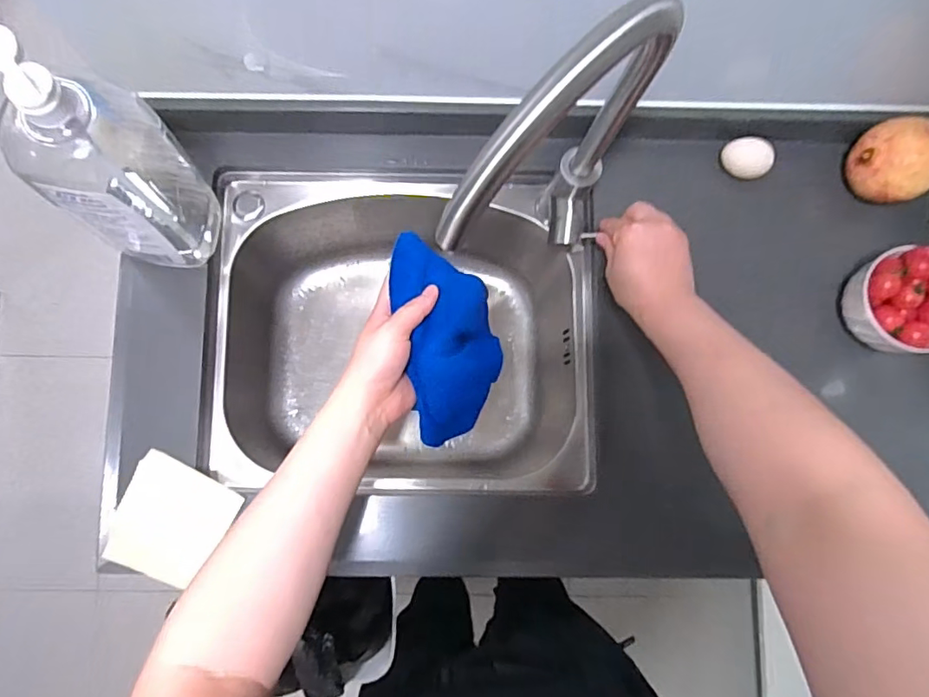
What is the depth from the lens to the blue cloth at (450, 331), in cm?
49.5
